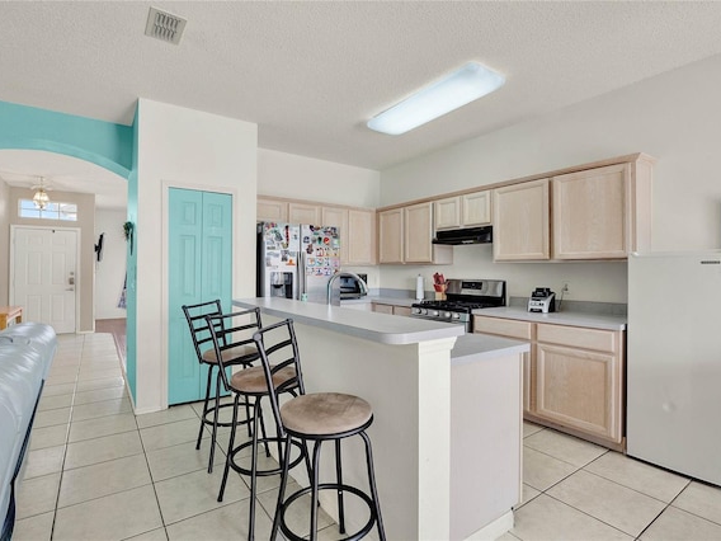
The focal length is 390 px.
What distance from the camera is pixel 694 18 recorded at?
2304 millimetres

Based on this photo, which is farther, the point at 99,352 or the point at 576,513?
the point at 99,352

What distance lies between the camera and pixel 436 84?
9.93 feet

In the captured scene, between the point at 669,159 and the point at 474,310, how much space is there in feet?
6.29

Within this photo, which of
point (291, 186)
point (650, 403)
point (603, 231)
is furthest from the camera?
point (291, 186)

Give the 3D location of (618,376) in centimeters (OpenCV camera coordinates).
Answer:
(180, 74, 270)

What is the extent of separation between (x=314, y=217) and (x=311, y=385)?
305cm

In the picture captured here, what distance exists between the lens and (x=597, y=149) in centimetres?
338

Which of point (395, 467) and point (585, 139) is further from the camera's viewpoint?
point (585, 139)

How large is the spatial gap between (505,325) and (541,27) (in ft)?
7.26

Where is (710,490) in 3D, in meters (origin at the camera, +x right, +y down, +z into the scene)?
(2.02, 1.27, 2.25)

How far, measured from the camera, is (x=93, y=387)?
4.09 m

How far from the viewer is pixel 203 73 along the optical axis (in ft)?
9.55

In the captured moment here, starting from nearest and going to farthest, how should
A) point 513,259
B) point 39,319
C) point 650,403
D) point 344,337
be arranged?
point 344,337
point 650,403
point 513,259
point 39,319

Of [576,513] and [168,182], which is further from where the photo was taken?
[168,182]

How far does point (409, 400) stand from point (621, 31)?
8.64 feet

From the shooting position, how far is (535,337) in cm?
316

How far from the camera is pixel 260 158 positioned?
190 inches

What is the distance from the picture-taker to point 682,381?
2.41m

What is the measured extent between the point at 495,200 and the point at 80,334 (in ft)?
25.4

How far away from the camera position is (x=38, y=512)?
78.8 inches

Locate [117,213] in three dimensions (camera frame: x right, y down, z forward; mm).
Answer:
(-5958, -1386, 9421)

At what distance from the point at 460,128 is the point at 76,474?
430 centimetres
